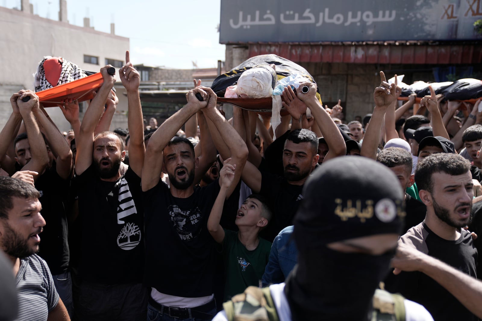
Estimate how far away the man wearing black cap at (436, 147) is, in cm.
366.8
